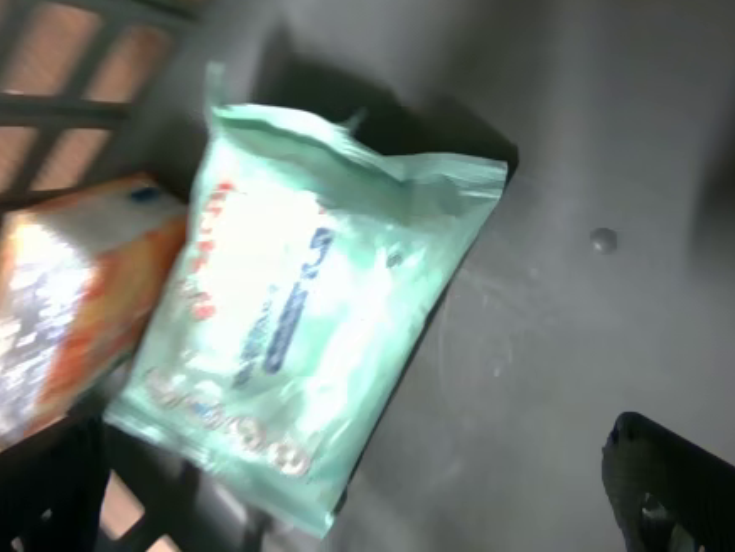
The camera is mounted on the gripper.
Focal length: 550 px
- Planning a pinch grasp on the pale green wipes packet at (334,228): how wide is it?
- 7.0 centimeters
